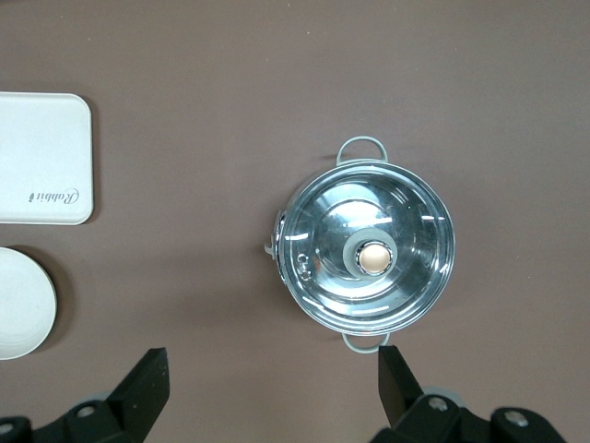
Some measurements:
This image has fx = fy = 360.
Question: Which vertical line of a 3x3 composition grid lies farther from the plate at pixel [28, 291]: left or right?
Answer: Right

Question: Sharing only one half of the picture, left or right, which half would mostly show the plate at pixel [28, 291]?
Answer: Left

